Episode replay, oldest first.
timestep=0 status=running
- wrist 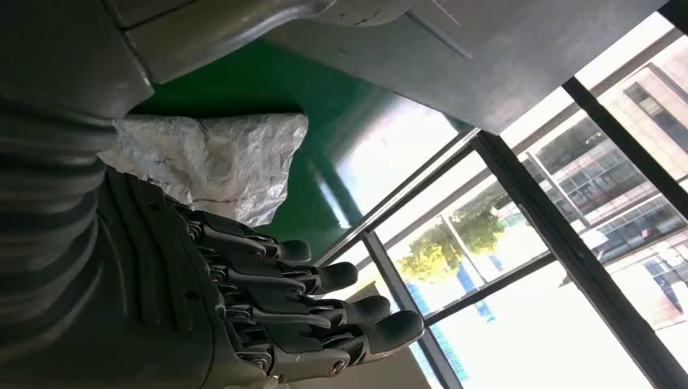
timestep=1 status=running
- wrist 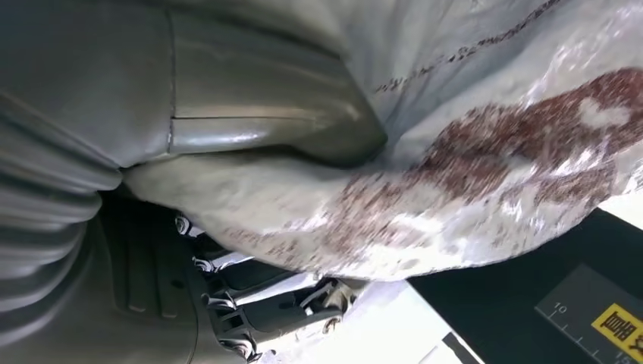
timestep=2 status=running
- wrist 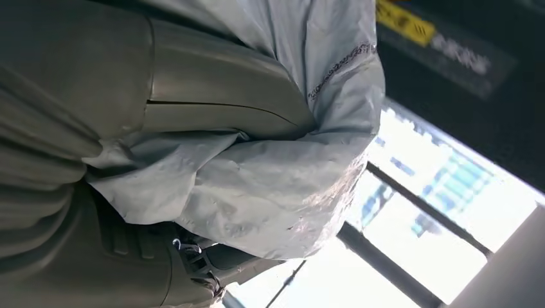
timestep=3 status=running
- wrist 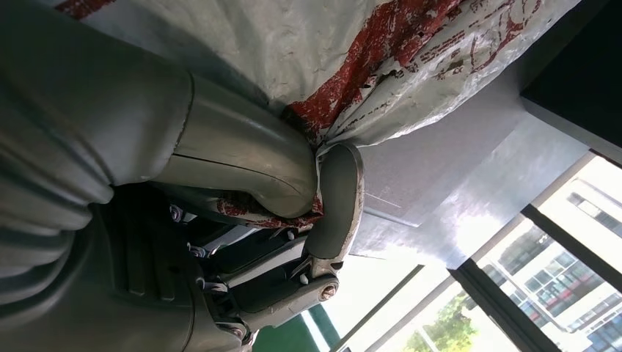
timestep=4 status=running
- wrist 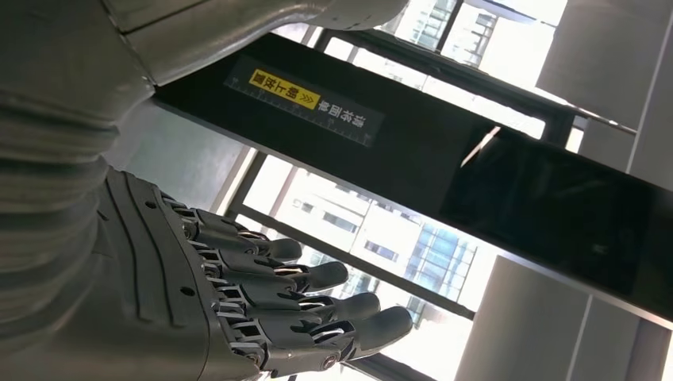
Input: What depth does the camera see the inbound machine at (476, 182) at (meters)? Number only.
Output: 0.4
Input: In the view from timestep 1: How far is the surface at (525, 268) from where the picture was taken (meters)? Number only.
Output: 0.2
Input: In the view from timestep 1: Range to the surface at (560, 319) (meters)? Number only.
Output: 0.2
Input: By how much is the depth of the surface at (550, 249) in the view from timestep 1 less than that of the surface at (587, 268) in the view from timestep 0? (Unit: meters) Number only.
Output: 1.7
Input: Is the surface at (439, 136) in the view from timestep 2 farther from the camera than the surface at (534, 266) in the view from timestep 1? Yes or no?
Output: yes
